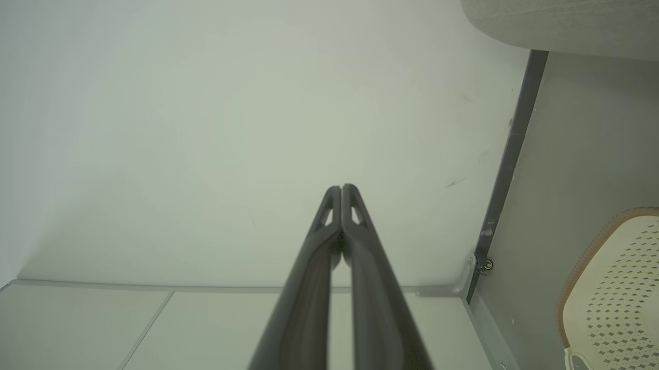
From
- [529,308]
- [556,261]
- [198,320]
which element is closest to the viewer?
[556,261]

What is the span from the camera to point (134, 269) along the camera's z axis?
1079 millimetres

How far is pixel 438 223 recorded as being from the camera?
3.003 ft

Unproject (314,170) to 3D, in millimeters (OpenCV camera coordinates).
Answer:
(-42, -43, 824)

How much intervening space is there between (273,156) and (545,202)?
30.57 inches

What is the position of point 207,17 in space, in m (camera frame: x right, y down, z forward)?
(-0.297, -0.410, 0.618)

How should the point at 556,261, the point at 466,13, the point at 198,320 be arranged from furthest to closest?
the point at 198,320 > the point at 556,261 > the point at 466,13

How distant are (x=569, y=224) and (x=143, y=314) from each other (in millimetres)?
1422

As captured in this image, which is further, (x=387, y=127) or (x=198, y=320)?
(x=198, y=320)

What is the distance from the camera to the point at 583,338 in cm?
41.9

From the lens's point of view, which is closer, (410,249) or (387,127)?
(387,127)

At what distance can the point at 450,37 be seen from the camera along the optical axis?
0.630 m

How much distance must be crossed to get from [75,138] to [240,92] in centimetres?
57.4

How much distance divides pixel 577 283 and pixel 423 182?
471 mm

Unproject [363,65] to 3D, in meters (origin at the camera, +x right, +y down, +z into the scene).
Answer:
(0.093, -0.313, 0.668)

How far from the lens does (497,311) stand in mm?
905

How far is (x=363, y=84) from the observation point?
0.691 metres

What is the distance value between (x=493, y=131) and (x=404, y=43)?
372 mm

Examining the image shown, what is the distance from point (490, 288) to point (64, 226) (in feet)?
5.498

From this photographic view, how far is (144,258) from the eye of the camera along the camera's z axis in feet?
3.415

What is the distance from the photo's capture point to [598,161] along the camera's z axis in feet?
1.673

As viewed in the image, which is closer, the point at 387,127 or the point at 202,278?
the point at 387,127

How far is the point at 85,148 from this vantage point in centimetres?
80.2
